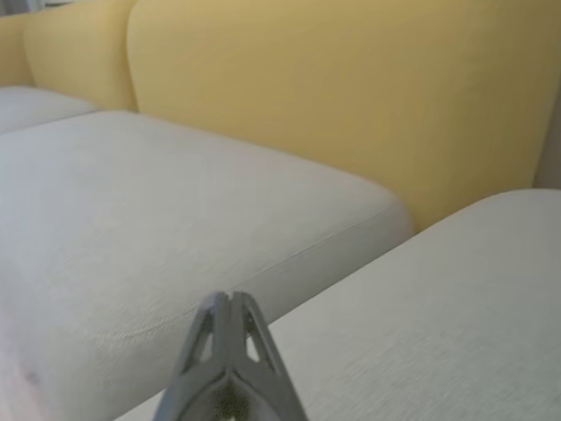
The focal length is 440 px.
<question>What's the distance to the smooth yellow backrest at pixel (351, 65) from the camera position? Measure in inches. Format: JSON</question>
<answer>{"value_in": 31.1}</answer>
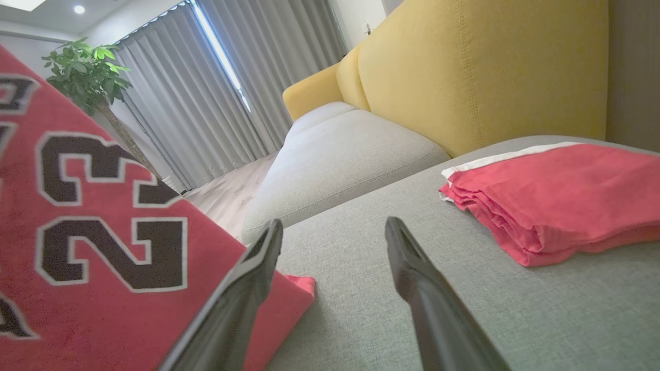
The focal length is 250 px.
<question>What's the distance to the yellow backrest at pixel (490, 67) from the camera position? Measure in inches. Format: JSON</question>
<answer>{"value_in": 17.9}</answer>
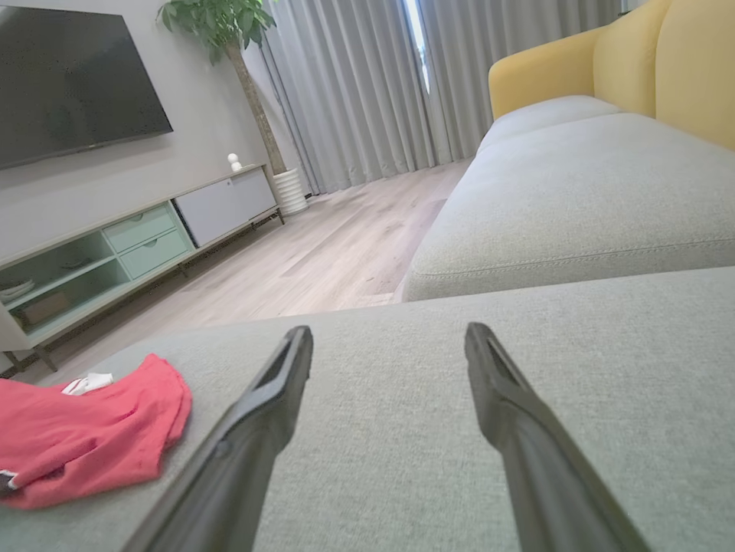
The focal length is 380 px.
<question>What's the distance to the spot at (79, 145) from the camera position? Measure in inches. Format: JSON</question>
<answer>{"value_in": 83.0}</answer>
